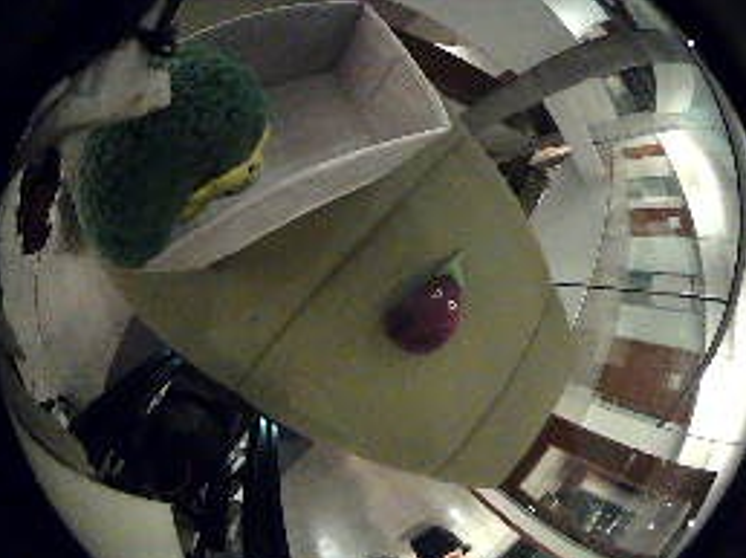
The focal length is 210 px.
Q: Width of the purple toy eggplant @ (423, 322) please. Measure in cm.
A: about 8.8 cm
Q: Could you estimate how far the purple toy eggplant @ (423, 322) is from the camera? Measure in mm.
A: about 305 mm
